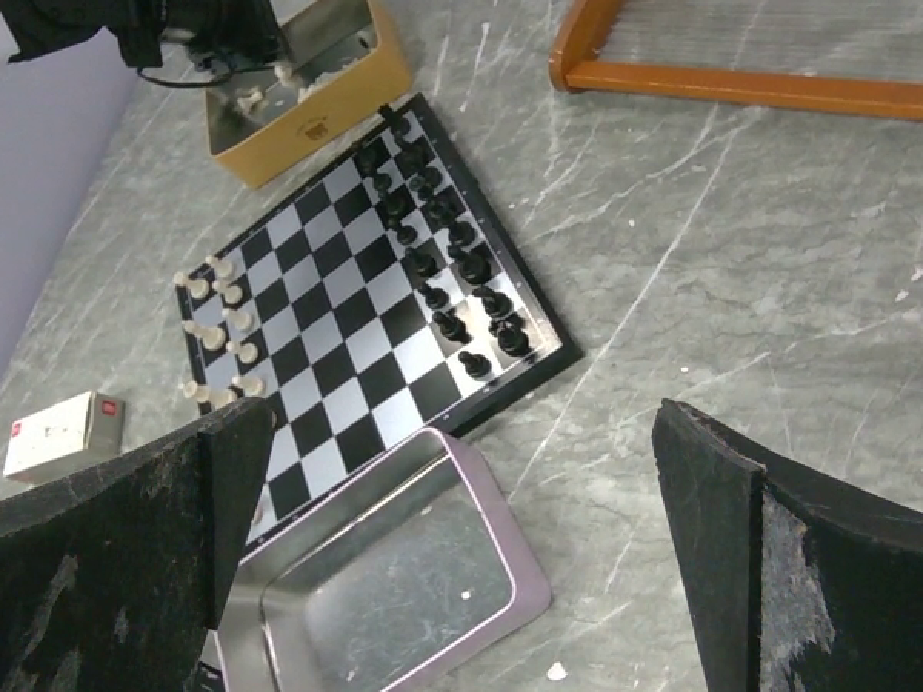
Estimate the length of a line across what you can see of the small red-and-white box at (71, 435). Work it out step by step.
Actual size ≈ 11.7 cm
Endpoints: (5, 461), (122, 416)
Apparent size = √((122 − 5)² + (461 − 416)²) = 125 px
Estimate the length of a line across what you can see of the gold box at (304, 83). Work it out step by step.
Actual size ≈ 20.6 cm
Endpoints: (209, 147), (394, 24)
Apparent size = √((394 − 209)² + (147 − 24)²) = 222 px
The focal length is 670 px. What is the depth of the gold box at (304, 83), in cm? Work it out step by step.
Distance = focal length × actual size ÷ apparent size = 670 × 20.6 ÷ 222 = 62.2 cm
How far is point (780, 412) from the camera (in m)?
0.354
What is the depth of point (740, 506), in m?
0.099
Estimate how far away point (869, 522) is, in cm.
7.7
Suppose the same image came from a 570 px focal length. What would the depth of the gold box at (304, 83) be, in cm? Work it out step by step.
Distance = focal length × actual size ÷ apparent size = 570 × 20.6 ÷ 222 = 52.9 cm
